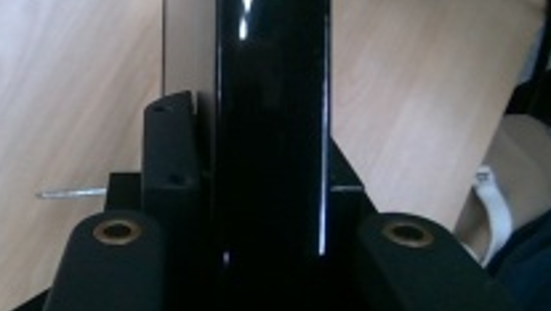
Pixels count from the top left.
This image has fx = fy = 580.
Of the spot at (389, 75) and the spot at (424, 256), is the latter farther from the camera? No
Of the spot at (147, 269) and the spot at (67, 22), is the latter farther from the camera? Yes
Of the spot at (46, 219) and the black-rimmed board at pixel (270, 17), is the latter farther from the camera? No
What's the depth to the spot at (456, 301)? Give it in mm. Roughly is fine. 69
